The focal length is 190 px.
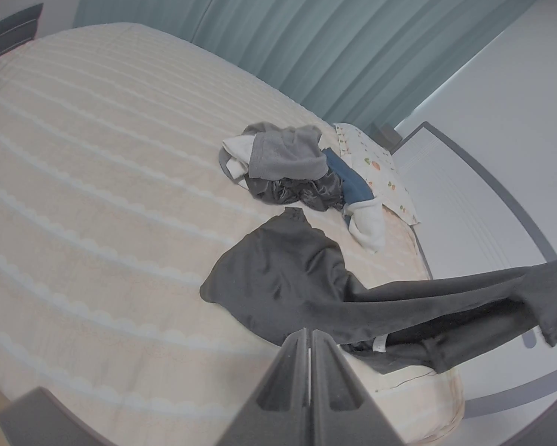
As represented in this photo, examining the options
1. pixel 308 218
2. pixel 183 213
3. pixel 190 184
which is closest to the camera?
pixel 183 213

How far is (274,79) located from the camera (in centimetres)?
127.1

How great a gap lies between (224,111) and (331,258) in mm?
530

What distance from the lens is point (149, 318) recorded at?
0.623 ft

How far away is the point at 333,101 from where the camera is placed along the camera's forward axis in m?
1.331

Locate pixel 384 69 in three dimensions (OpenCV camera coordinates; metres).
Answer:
(0.724, -1.144, 1.068)

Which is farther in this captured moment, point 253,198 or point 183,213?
point 253,198

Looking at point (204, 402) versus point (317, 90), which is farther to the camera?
point (317, 90)

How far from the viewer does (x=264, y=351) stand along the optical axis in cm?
22.6

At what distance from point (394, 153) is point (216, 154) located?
1215mm

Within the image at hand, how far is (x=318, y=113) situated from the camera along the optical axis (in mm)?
1424

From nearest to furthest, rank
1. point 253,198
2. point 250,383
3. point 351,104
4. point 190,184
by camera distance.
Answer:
point 250,383 → point 190,184 → point 253,198 → point 351,104

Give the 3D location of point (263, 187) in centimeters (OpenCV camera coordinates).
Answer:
(-3.0, -6.8, 37.7)

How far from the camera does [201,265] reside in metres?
0.261

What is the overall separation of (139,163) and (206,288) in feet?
0.811

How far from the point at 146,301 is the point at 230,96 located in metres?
0.710

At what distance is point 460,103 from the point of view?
2.508 feet

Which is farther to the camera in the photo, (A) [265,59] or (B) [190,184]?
(A) [265,59]

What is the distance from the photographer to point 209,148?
1.360ft

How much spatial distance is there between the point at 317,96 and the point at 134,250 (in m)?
1.556

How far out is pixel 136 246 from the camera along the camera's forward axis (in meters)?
0.229

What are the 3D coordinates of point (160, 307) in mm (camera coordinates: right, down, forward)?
(-143, 97, 204)

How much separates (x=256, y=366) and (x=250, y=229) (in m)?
0.215
